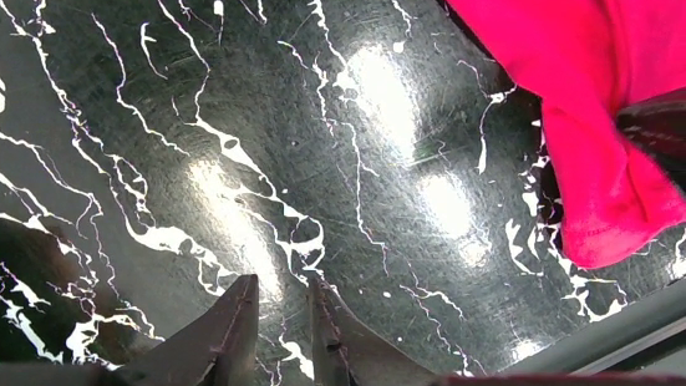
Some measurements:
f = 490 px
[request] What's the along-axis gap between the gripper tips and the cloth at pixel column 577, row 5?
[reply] 0.139 m
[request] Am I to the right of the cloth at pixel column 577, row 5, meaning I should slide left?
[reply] no
